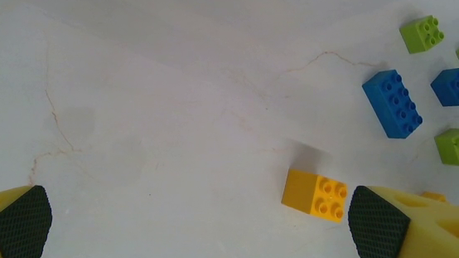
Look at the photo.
**Question:** As seen in the frame, should the blue brick at (388, 95) be carried up or down to reach the small lime brick at (421, 33)?
**Answer:** Up

**Question:** fingertips to the right of the small lime brick at (421, 33)?
**Answer:** No

**Question:** To place the blue brick at (388, 95) at the horizontal centre of the image, should we move it left or right?
**Answer:** Left

